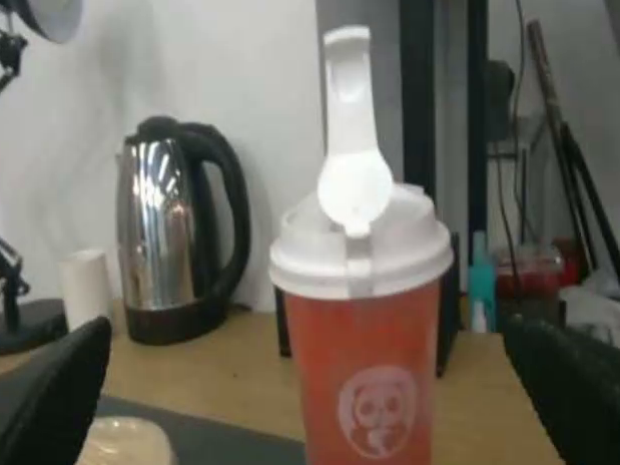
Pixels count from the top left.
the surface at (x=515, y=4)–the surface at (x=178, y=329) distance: 220.3 centimeters
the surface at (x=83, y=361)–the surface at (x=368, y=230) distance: 12.4 centimeters
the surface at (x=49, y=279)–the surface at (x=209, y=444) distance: 73.7 centimeters
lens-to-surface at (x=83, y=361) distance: 10.2 centimeters
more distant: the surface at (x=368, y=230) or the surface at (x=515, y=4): The surface at (x=515, y=4)
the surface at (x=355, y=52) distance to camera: 21.2 centimeters
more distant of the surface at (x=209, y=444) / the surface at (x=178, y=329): The surface at (x=178, y=329)
